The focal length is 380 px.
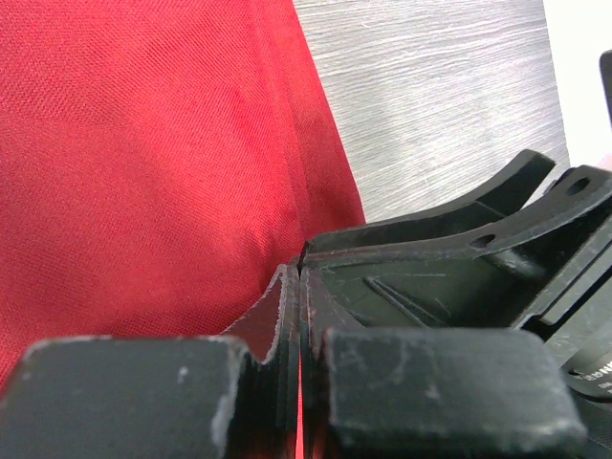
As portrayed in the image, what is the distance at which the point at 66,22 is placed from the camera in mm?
123

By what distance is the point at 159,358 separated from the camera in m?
0.033

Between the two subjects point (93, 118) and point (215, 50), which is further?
point (215, 50)

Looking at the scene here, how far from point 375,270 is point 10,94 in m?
0.136

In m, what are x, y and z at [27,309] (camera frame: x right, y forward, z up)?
(-0.092, 0.122, -0.026)

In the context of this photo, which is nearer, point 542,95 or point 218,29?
point 218,29

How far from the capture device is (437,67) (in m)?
0.347

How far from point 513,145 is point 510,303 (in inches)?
13.28

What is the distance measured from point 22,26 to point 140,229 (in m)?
0.073

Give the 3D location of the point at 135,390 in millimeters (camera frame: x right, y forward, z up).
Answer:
(-15, 31, -13)

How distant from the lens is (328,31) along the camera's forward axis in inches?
11.32

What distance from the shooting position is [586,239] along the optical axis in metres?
0.112

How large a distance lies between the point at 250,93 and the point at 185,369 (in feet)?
0.505

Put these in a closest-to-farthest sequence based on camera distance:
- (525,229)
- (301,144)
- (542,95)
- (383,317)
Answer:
1. (525,229)
2. (383,317)
3. (301,144)
4. (542,95)

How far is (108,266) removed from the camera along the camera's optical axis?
0.135m

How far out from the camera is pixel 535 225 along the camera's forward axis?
11.6 centimetres

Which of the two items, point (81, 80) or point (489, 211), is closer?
point (81, 80)

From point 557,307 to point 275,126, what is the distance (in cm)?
13.5

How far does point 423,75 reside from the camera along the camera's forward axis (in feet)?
1.109

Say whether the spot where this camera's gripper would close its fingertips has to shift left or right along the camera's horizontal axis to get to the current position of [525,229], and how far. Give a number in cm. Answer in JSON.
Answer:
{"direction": "right", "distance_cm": 7.2}

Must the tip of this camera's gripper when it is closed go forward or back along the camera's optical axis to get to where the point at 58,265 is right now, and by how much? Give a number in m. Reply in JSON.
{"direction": "back", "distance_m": 0.023}

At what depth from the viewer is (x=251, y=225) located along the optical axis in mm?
166

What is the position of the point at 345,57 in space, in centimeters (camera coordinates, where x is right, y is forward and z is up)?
(3.1, 29.6, 13.8)

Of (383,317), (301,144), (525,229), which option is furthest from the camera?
(301,144)

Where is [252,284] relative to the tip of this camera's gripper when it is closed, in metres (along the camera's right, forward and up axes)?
(-0.021, 0.017, -0.005)

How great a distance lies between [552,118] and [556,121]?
0.010 meters

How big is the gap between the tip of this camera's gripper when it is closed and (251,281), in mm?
27
